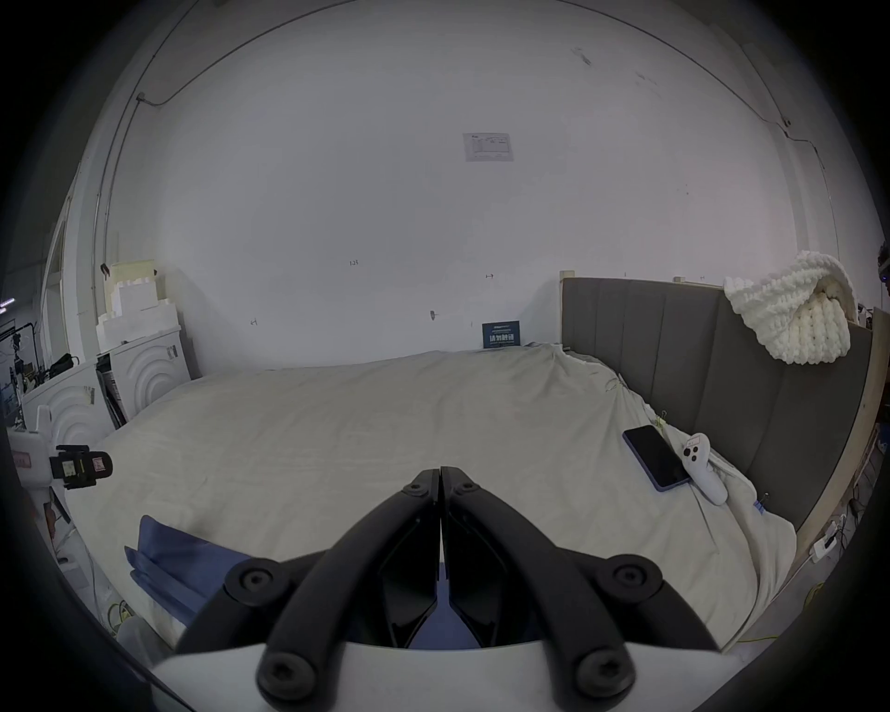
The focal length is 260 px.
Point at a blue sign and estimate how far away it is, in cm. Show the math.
Position in the image: (499, 334)
Edges: (483, 336), (519, 333)
Span in pixels = sqrt((519 - 483)**2 + (336 - 333)**2) = 36 px
Physical span ~ 17.3 cm
Distance = focal length * physical span / span in pixels = 260 * 17.3 / 36 = 124.9 cm
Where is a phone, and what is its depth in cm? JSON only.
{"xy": [659, 460], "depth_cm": 34.3}
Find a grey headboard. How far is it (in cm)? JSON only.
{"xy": [678, 342], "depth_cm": 40.5}
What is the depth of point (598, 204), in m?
1.016
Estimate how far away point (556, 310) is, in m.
1.168
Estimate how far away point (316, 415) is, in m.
0.669
